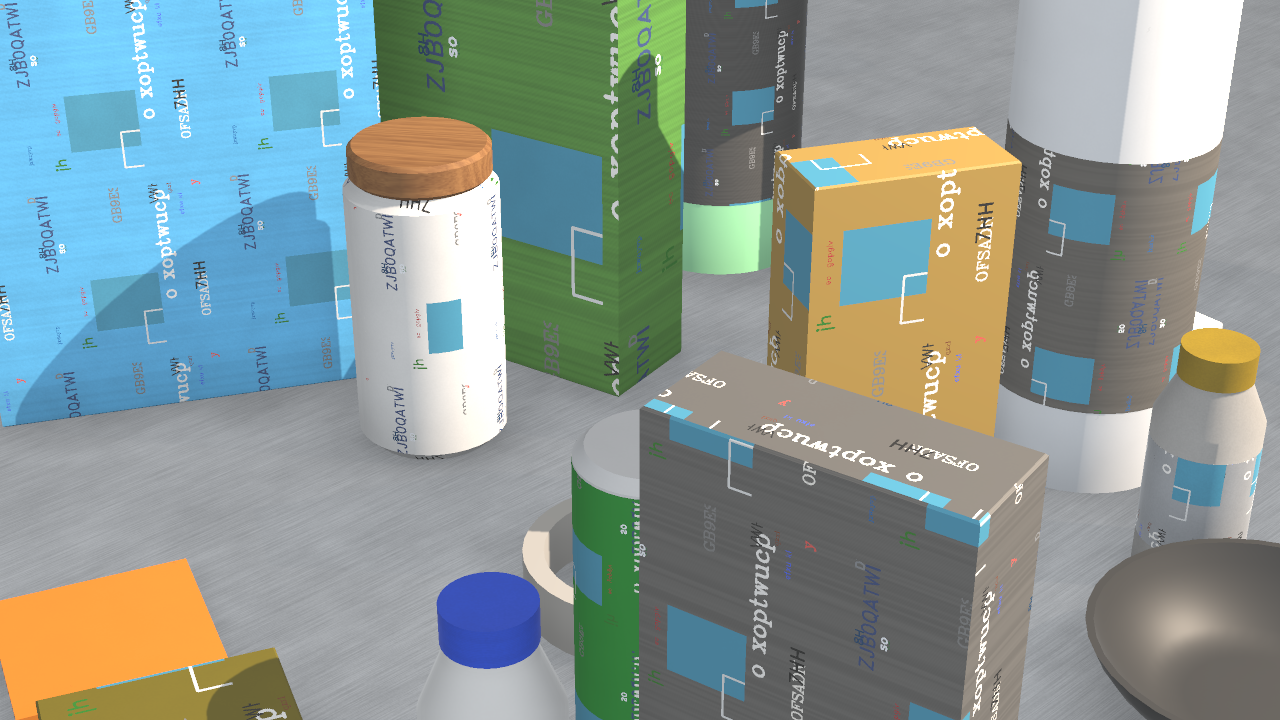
Pick the nearer of the spot at pixel [676, 162] and the bottle at pixel [1203, 444]. Tell me briefly.
=> The bottle at pixel [1203, 444], it seems.
Estimate the camera's range to the jar at pixel [426, 286]. I need it in centimeters. Answer in a sentence.
=> The camera is 82.3 cm from the jar at pixel [426, 286].
Judging by depth only, is the spot at pixel [814, 54] nearer to the viewer than the spot at pixel [312, 350]?
=> no
Can you tell how far the spot at pixel [834, 612] is from the camera, in centimeters? Tell me briefly.
=> Maybe 50.6 cm.
